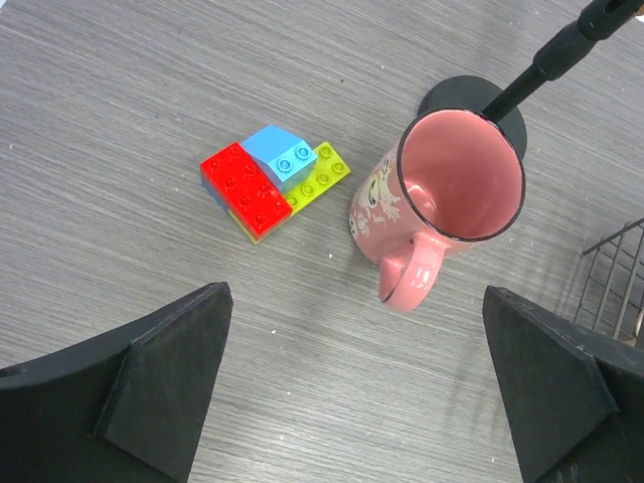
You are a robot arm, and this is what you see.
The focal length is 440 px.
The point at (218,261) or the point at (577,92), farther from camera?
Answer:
The point at (577,92).
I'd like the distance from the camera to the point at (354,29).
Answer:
40.3 cm.
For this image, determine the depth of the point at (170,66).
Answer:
35.9 cm.
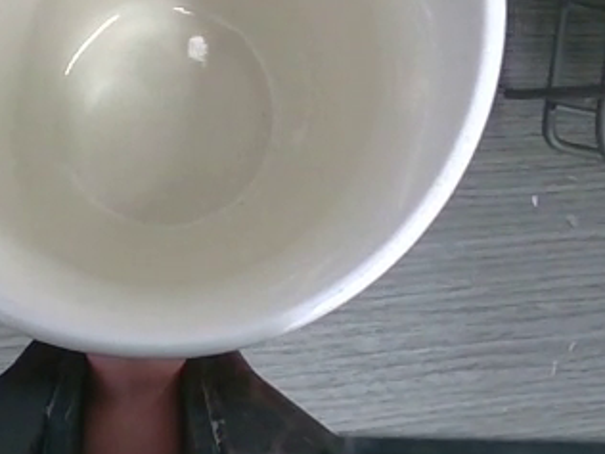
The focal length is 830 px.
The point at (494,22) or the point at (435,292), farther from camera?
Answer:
The point at (435,292).
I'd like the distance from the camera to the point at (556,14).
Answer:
25.4 cm.
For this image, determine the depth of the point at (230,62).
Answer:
14.1 cm.
